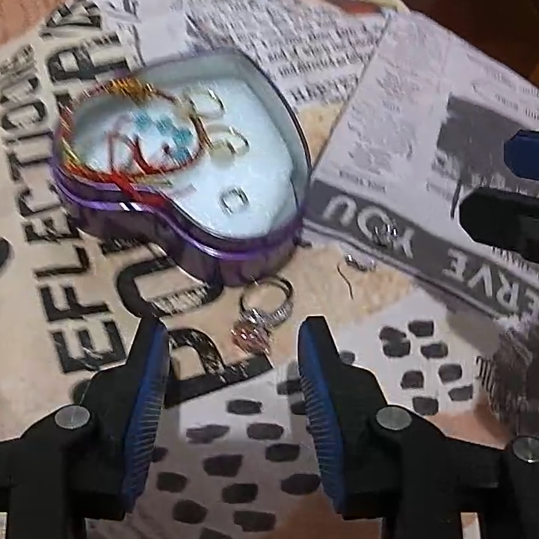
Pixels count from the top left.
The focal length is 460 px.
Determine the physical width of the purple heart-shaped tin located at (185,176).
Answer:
9.7 cm
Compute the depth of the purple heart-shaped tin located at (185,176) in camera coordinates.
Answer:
17.2 cm
